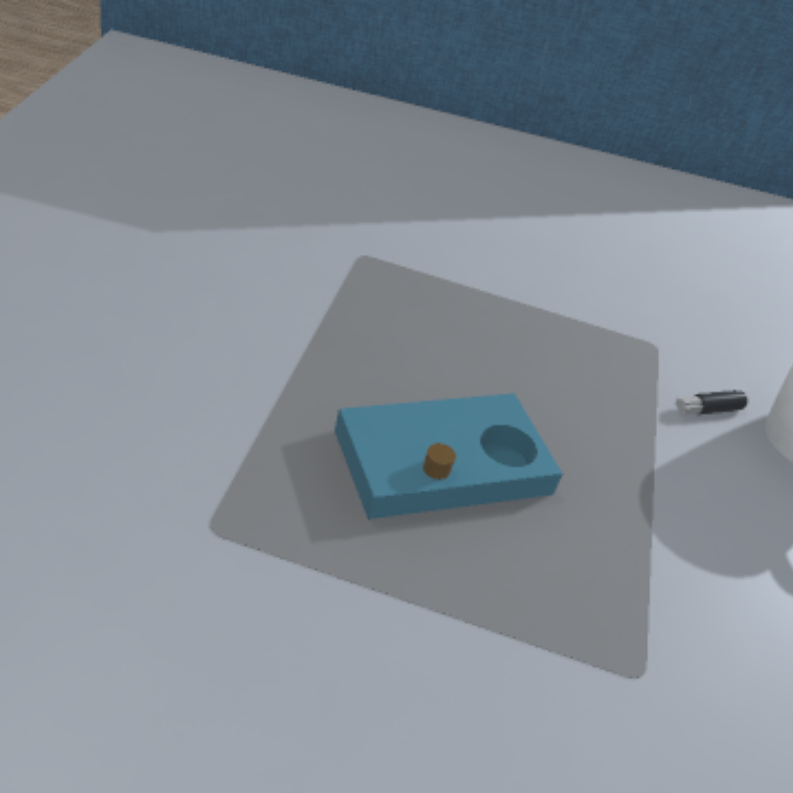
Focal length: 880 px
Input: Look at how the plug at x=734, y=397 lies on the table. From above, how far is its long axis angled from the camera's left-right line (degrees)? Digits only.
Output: 19
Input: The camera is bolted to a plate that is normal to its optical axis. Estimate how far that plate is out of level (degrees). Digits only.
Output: 49
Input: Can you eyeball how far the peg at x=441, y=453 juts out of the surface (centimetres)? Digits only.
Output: 1.3
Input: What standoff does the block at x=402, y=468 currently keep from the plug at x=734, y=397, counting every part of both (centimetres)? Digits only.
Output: 13.2
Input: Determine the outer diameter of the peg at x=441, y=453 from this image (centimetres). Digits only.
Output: 1.7
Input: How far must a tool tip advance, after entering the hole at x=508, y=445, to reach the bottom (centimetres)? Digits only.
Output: 1.8
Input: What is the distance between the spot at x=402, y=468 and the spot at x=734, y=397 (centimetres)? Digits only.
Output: 27.8
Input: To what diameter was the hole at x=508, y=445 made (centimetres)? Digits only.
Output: 3.7
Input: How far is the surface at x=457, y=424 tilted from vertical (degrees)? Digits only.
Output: 90
